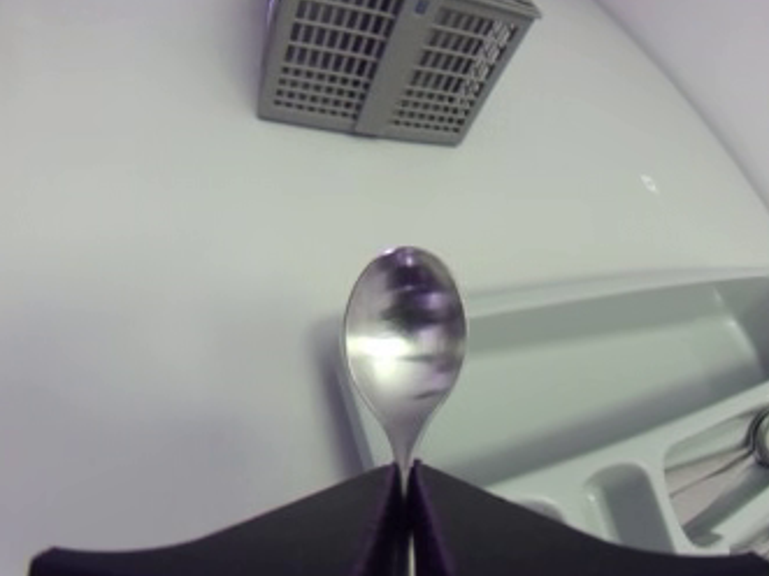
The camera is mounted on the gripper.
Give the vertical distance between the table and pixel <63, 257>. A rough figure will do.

around 0 cm

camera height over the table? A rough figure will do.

around 21 cm

